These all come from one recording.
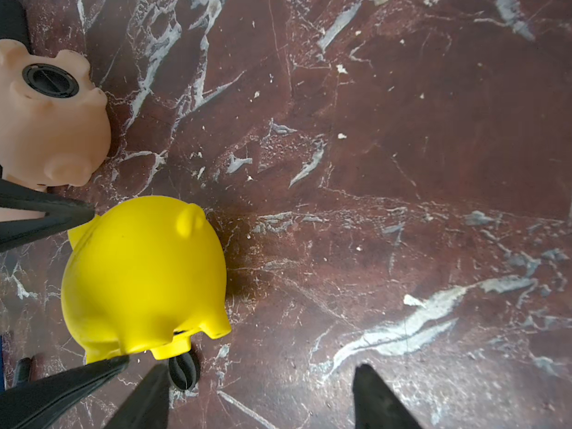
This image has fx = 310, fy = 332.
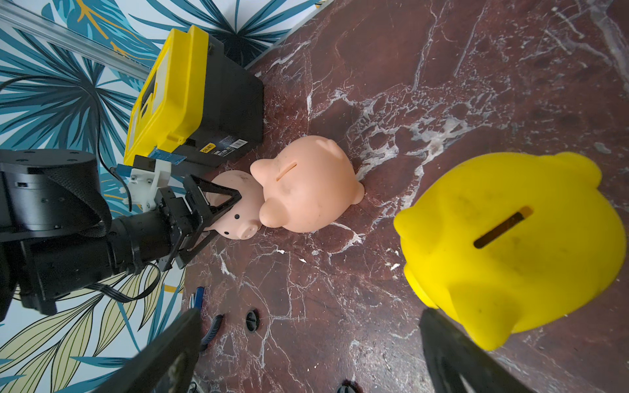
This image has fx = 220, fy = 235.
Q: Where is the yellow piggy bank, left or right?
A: Right.
